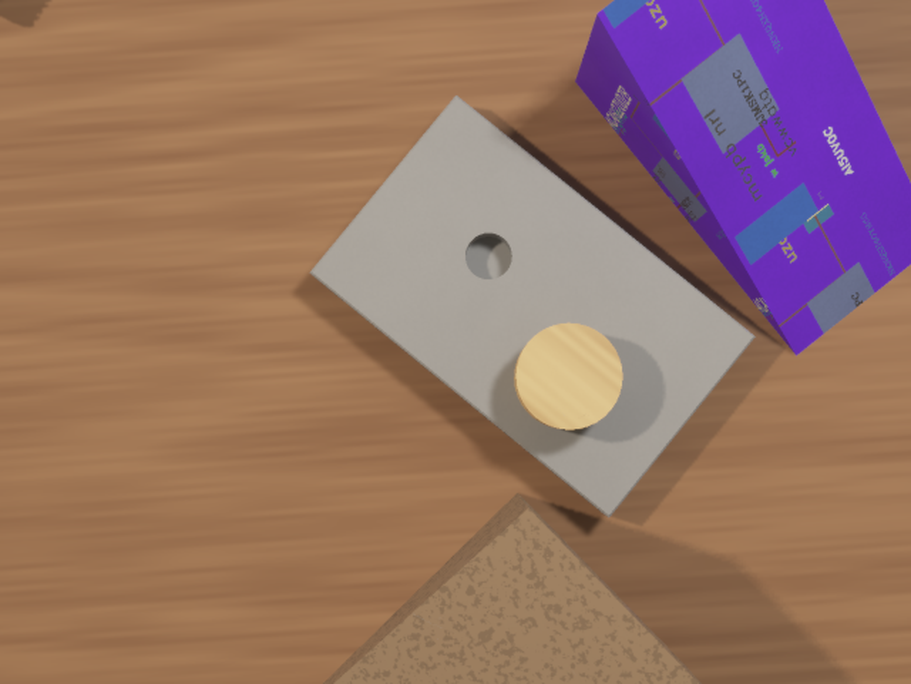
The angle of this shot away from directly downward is 3 degrees.
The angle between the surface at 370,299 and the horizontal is 0 degrees.
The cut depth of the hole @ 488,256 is 0.7 cm.
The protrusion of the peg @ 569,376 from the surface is 1.4 cm.
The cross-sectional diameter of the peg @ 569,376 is 2.6 cm.
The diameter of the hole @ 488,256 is 1.2 cm.
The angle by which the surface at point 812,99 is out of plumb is 56 degrees.
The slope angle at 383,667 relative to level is 30 degrees.
